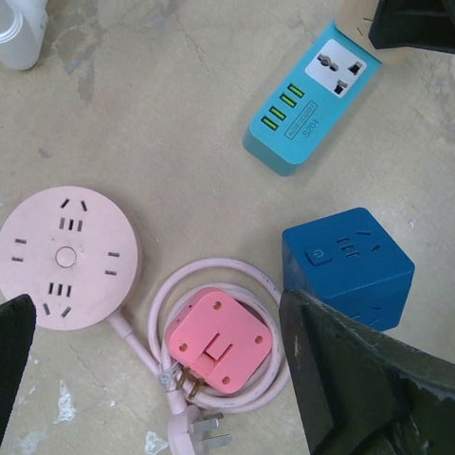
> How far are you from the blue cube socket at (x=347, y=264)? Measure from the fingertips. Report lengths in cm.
approx. 13.4 cm
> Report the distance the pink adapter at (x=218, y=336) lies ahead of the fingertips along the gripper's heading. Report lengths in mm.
approx. 49 mm
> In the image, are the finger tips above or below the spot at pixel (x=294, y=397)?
above
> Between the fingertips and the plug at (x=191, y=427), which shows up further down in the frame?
the plug at (x=191, y=427)
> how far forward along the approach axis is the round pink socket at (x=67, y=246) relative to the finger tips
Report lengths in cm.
approx. 9.9 cm
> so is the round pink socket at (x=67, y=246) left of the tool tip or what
yes
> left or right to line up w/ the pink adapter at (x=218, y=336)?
right
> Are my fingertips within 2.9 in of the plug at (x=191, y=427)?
no
